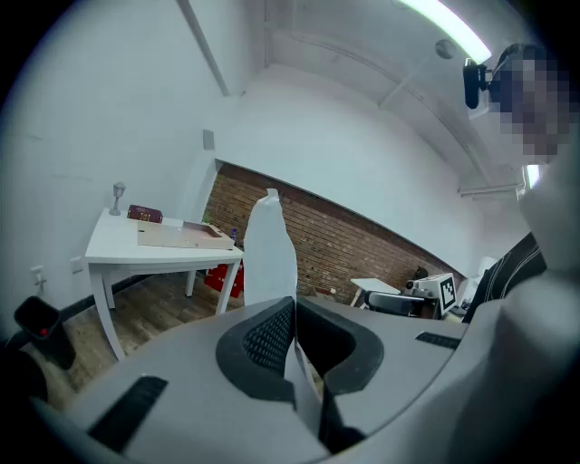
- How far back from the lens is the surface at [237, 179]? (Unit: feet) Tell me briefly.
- The camera is 4.8 ft from the surface at [237, 179].
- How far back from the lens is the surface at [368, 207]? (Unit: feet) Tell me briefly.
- The camera is 4.7 ft from the surface at [368, 207].
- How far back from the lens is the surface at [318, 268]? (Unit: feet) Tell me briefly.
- The camera is 5.3 ft from the surface at [318, 268].
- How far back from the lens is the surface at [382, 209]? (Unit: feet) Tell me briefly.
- The camera is 4.7 ft from the surface at [382, 209].
